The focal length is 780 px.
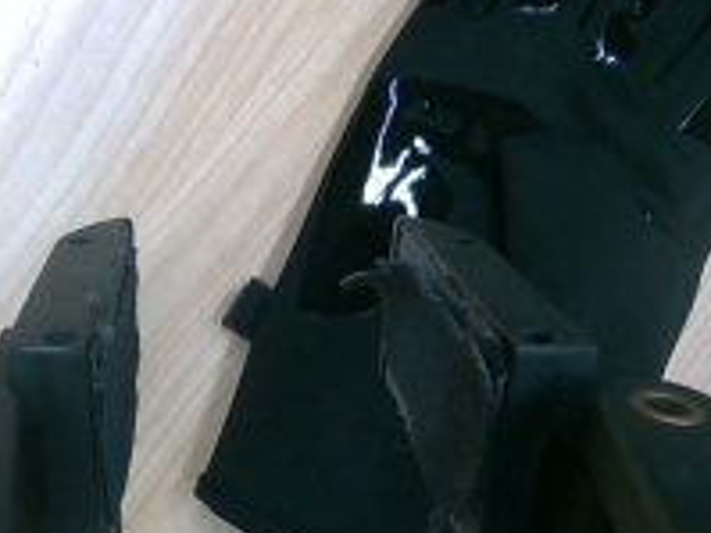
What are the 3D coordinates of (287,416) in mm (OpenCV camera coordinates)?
(-15, 32, 165)

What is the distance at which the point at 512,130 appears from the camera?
201 millimetres

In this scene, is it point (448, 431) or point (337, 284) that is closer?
point (448, 431)

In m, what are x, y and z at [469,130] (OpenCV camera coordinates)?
(0.026, -0.033, 0.198)

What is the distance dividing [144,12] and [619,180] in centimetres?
12.6

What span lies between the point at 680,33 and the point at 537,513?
171 millimetres

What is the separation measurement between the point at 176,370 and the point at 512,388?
0.378 ft

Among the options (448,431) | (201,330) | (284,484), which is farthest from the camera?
(201,330)

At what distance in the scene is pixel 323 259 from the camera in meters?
0.18

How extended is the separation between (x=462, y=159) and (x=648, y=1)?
0.226 feet

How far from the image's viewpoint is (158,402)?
0.581ft

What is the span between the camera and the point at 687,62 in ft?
0.72

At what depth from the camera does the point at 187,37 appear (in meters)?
0.20

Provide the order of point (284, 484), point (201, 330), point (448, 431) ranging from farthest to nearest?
point (201, 330)
point (284, 484)
point (448, 431)

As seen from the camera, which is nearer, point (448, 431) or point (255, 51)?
point (448, 431)

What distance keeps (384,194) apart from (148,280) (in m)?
0.06

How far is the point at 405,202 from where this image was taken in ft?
0.62

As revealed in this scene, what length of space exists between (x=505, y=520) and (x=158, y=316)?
4.54 inches

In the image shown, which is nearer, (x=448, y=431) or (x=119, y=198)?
(x=448, y=431)

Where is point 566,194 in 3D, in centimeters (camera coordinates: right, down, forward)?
(4.9, -1.7, 19.8)

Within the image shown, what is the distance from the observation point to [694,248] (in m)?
0.21

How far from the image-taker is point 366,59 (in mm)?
211

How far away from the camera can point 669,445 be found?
0.242ft
